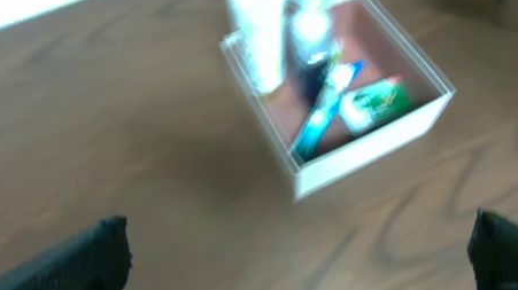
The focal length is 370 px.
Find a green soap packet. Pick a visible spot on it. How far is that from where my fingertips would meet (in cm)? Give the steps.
Where the fingertips would meet: pixel (289, 233), depth ≈ 9.5 cm
Green soap packet: pixel (375, 104), depth ≈ 47.0 cm
Ahead = object depth − fingertip depth = 47.0 − 9.5 = 37.5 cm
Right of the fingertips ≈ 10.4 cm
Down from the fingertips ≈ -2.9 cm
Distance = √(ahead² + right² + down²) = √(37.5² + 10.4² + (-2.9)²) = 39.0 cm
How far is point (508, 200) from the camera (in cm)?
43.1
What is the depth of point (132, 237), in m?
0.41
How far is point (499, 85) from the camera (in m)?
0.52
